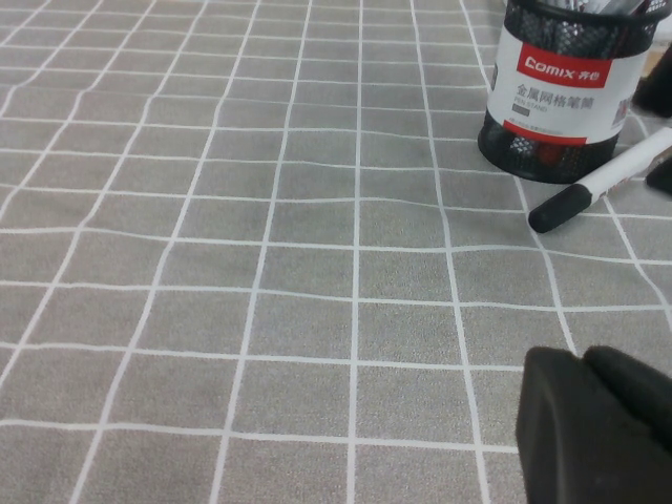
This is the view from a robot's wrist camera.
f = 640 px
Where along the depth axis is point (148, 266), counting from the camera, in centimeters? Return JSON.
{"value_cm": 32.4}
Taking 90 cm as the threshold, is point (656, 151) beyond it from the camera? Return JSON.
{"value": false}
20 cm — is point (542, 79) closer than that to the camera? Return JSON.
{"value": false}
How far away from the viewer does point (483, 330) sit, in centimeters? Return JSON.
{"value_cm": 27.8}
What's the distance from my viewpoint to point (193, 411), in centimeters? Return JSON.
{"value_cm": 25.4}
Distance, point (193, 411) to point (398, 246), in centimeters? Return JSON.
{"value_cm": 13.2}
